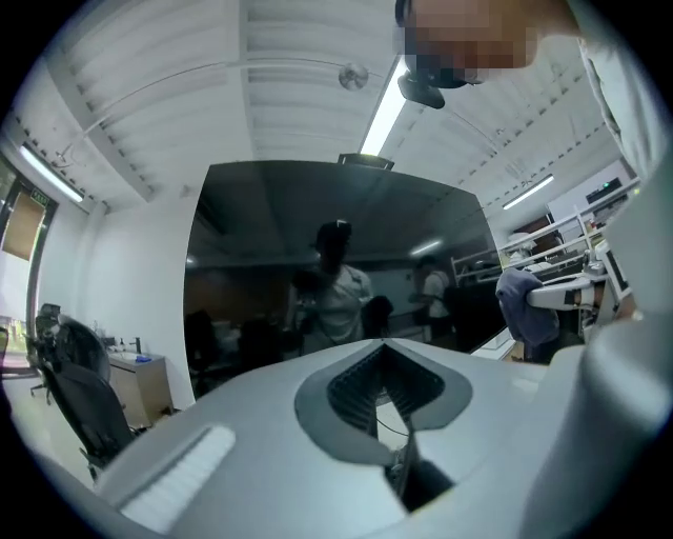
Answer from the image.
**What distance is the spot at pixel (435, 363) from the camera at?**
6.2 centimeters.

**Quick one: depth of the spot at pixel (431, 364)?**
6.3 centimeters.

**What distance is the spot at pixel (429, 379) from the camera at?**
5.9 centimeters.

